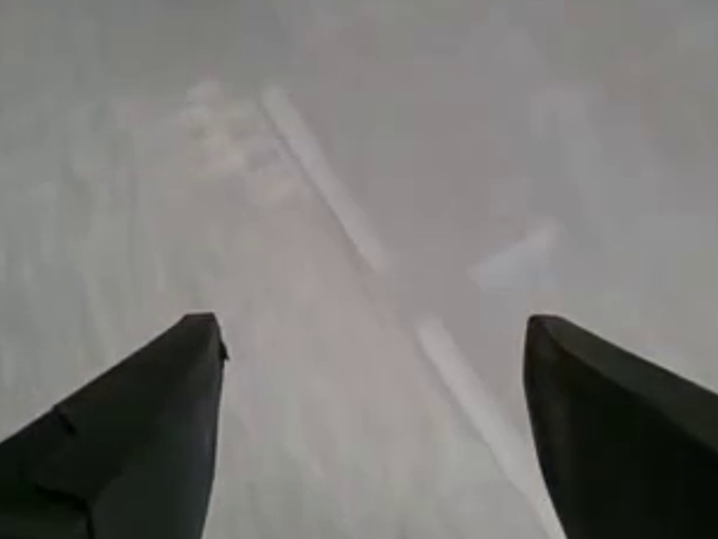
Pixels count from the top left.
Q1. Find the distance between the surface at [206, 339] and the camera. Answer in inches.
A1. 4 in.

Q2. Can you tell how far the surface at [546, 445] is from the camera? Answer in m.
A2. 0.10 m.

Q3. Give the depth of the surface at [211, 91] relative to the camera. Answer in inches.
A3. 11 in.

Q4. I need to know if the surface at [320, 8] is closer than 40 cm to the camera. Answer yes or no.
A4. Yes.

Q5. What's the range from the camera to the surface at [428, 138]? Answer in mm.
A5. 276 mm.

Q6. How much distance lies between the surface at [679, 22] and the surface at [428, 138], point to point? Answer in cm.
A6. 11 cm.

